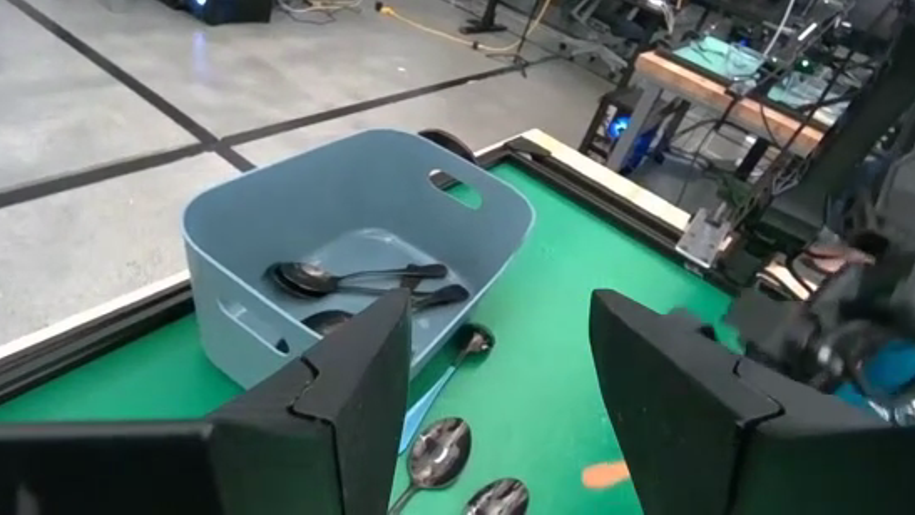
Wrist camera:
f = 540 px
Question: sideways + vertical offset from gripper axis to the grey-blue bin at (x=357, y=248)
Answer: 10.7 cm to the left; 15.7 cm down

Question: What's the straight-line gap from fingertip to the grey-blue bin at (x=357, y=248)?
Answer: 44.6 cm

